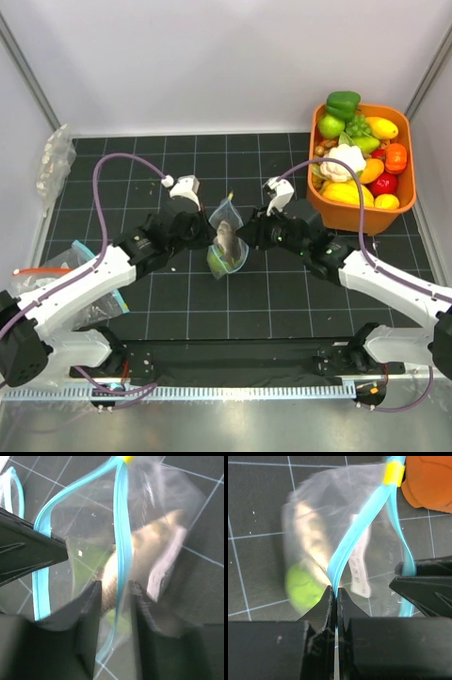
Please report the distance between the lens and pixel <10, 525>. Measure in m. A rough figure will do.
0.15 m.
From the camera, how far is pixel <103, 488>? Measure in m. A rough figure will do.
0.39 m.
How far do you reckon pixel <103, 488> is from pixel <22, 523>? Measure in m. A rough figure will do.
0.26 m.
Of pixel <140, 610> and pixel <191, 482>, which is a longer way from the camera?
Pixel <191, 482>.
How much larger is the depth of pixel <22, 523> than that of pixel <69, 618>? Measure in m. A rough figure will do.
0.08 m.
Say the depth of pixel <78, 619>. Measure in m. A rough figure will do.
0.08 m.
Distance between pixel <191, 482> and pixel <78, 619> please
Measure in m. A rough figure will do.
0.31 m.
